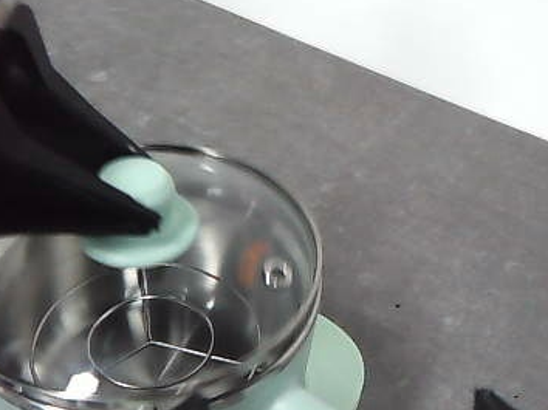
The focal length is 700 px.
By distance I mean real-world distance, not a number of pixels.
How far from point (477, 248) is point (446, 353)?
0.12 meters

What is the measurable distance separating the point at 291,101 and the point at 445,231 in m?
0.22

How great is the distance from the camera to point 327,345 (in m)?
0.41

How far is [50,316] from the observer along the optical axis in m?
0.34

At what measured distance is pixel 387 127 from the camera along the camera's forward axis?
68.7cm

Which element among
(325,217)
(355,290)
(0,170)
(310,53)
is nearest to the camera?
(0,170)

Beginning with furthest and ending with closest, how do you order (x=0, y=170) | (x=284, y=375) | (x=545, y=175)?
(x=545, y=175), (x=284, y=375), (x=0, y=170)

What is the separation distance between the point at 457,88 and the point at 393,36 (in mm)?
86

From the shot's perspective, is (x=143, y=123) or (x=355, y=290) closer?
(x=355, y=290)

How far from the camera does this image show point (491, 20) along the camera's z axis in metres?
0.67

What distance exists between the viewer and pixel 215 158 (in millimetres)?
367

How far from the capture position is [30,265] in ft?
1.13

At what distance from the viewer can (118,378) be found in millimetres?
323

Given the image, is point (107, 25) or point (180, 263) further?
point (107, 25)

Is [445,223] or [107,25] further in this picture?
[107,25]

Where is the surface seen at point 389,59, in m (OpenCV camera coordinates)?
(0.124, -0.156, 0.752)

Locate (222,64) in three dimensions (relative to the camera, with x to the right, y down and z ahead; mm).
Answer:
(-53, -147, 749)

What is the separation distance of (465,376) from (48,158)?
0.32 metres

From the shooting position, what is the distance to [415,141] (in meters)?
0.67

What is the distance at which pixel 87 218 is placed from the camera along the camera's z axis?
267 millimetres

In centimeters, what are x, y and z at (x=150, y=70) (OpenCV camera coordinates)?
(-12.2, -13.4, 72.5)

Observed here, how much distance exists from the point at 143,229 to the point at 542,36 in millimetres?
499

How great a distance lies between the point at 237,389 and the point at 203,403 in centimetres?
15.2
